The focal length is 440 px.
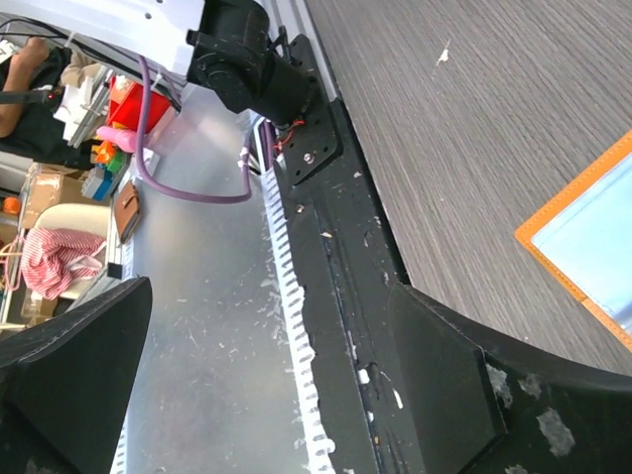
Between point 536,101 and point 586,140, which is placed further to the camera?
point 536,101

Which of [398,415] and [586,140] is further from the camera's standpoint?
[398,415]

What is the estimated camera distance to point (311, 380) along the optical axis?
1.228 ft

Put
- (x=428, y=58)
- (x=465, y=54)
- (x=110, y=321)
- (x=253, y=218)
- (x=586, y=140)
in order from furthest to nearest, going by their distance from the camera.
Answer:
1. (x=253, y=218)
2. (x=428, y=58)
3. (x=465, y=54)
4. (x=586, y=140)
5. (x=110, y=321)

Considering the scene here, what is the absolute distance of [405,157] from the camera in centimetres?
37.6

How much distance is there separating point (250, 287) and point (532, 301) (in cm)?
28.1

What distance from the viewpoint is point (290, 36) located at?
0.56 m

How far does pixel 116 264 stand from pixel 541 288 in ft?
2.25

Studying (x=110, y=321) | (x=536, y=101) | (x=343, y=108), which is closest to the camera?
(x=110, y=321)

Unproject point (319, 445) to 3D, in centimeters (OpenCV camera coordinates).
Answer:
(0.2, 16.8, 35.1)

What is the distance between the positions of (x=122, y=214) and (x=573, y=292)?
72.6cm

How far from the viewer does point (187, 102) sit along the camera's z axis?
74.5 cm

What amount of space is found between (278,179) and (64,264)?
1.35 m

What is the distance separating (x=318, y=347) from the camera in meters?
0.38

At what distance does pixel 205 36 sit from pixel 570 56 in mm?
280

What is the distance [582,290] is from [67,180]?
10.358ft

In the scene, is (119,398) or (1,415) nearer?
(1,415)

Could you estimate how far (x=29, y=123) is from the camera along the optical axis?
134.3cm

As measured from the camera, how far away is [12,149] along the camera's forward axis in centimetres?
137.4

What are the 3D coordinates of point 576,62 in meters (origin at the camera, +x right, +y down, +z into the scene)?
(0.167, -0.113, 0.298)

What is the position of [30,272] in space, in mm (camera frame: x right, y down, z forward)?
(-1019, 128, 1456)

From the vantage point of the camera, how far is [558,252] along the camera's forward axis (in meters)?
0.27

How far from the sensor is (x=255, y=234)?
19.38 inches
